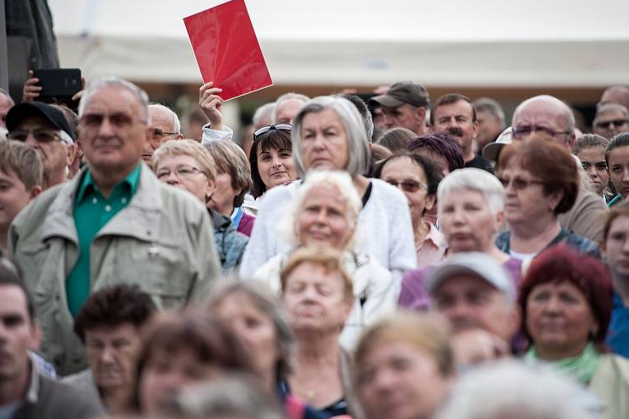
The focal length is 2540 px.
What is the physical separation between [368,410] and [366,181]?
4136 mm

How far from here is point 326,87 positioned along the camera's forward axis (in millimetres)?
25920

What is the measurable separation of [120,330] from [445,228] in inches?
72.5

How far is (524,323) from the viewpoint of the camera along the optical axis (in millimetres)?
10046

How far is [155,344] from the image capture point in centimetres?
725

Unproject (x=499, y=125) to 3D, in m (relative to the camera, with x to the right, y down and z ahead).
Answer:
(1.67, -0.76, 22.87)

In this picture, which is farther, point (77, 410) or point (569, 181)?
point (569, 181)

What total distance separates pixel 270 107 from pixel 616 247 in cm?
938

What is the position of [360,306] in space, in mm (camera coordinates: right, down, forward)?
(194, 410, 10711)

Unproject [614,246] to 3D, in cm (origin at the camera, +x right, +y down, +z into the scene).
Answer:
(134, 16, 1136)

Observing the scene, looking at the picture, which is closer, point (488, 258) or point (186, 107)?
point (488, 258)

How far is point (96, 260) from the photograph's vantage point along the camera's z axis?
1088 centimetres

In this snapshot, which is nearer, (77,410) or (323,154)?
(77,410)

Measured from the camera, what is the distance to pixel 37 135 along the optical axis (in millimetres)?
13791

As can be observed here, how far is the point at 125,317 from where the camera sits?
396 inches

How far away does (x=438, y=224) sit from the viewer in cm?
1465

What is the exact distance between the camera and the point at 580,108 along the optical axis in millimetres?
34649

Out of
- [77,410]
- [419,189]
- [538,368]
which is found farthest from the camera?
[419,189]

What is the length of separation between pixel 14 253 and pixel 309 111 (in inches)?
66.4

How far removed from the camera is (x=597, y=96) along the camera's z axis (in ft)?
87.0

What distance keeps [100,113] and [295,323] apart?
183 centimetres

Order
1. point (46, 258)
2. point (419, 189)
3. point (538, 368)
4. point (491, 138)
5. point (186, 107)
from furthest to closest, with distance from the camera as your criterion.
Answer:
point (186, 107), point (491, 138), point (419, 189), point (46, 258), point (538, 368)

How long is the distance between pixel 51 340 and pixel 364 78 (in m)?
13.8
